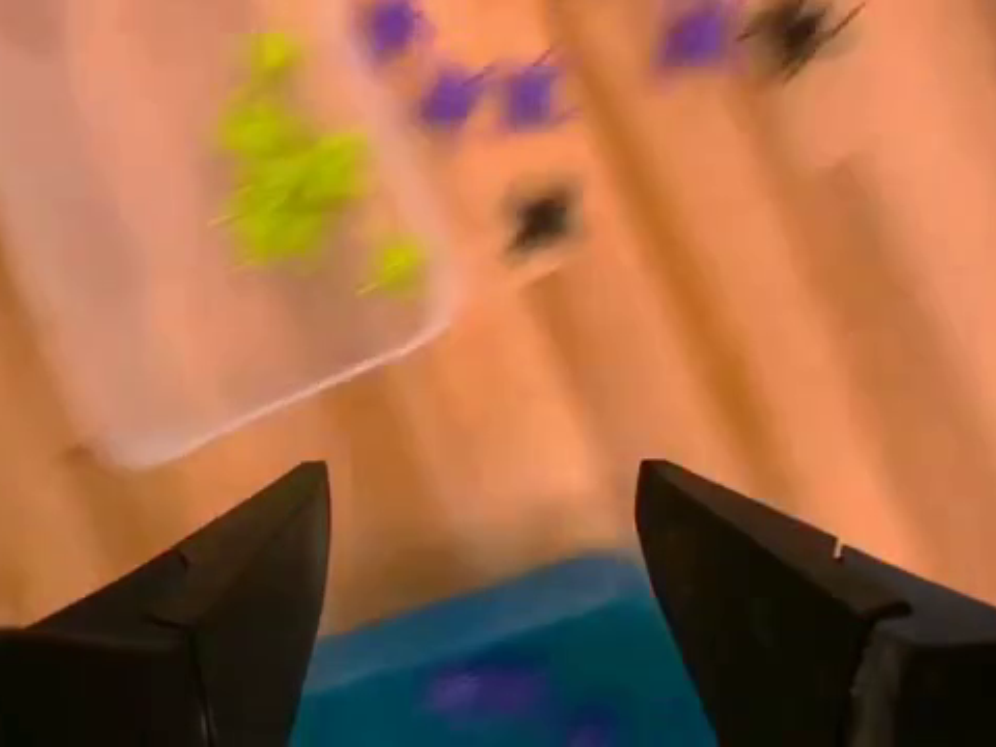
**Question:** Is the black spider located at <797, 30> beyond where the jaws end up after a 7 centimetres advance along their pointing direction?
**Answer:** Yes.

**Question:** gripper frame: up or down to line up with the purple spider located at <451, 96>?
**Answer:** Up.

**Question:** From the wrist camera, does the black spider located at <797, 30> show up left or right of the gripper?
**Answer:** Right.

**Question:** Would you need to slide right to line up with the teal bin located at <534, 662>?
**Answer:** Yes.

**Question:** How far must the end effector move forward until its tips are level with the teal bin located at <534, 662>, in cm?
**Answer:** Approximately 10.3 centimetres.

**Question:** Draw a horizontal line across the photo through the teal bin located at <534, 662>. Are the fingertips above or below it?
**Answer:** Above.

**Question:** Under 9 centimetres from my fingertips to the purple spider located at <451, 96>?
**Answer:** No.

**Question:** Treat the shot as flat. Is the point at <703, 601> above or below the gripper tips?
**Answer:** Below.

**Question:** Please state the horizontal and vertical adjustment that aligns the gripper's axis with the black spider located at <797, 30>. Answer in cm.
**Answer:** 10.6 centimetres to the right and 8.4 centimetres up.

